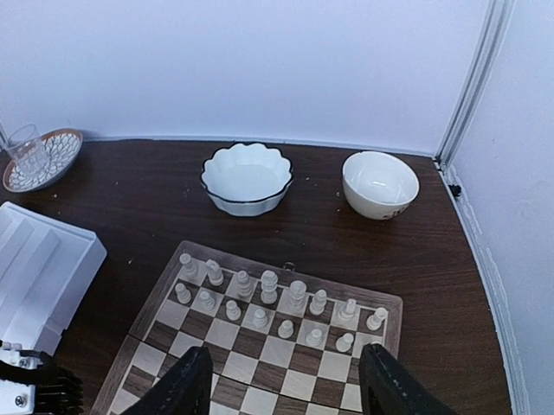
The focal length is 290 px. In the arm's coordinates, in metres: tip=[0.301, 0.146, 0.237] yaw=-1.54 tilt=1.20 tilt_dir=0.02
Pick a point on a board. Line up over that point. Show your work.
Board: at (266, 375)
Where the gripper would land: (283, 413)
Error right in the picture ≈ -0.018 m
Error up in the picture ≈ 0.038 m
Picture right, in the arm's axes = (cos(yaw), sin(yaw)) = (cos(-1.54), sin(-1.54)) = (0.031, -1.000)
Picture up, in the arm's axes = (-sin(yaw), cos(yaw)) = (1.000, 0.031)
Move = error right · picture right + error up · picture up = -0.018 · (0.031, -1.000) + 0.038 · (1.000, 0.031) = (0.037, 0.019) m
New position = tip + move = (0.301, 0.146) + (0.037, 0.019) = (0.338, 0.165) m
Length of the move = √(0.037² + 0.019²) = 0.042 m
Lined up already (within 0.02 m)? 0.042 ≥ 0.02, so no
